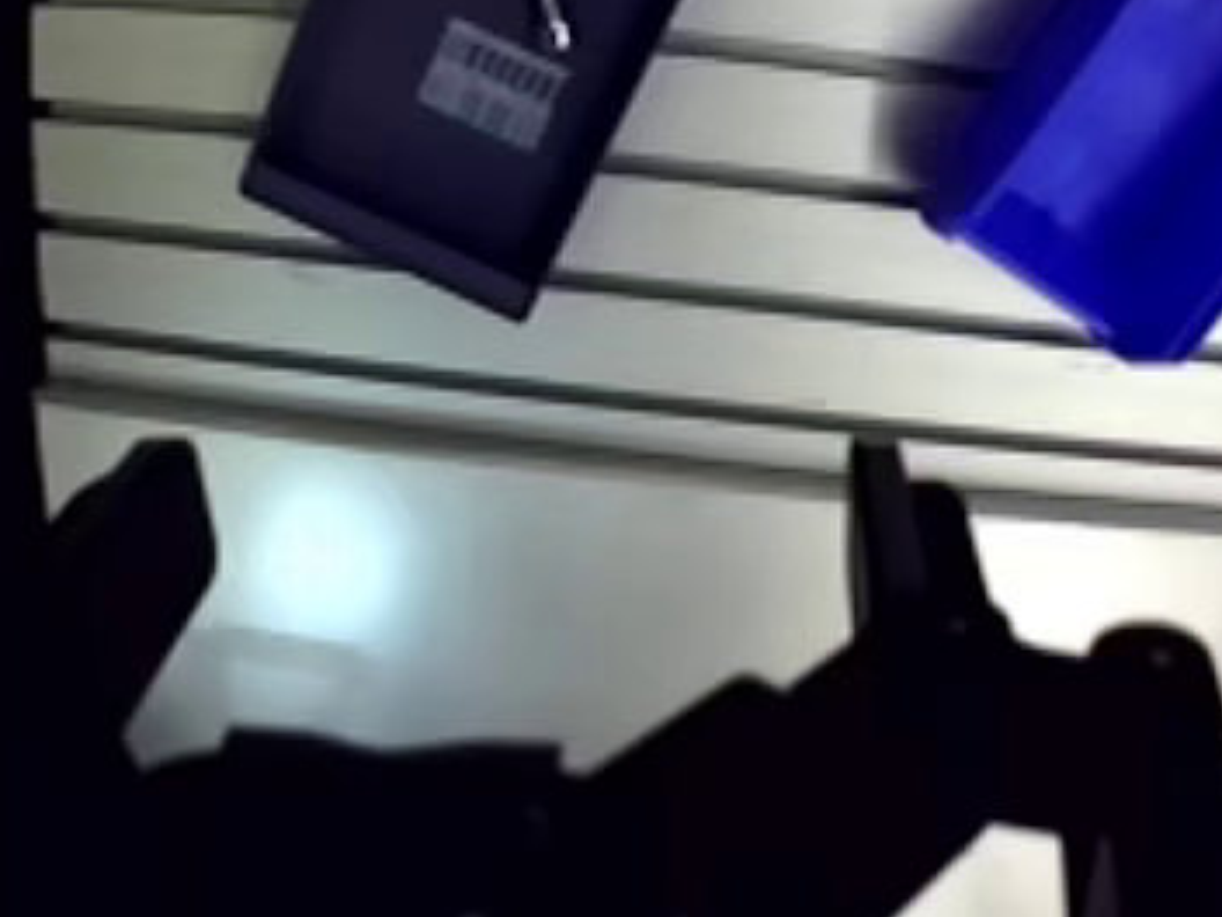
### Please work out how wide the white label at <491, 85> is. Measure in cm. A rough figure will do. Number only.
5

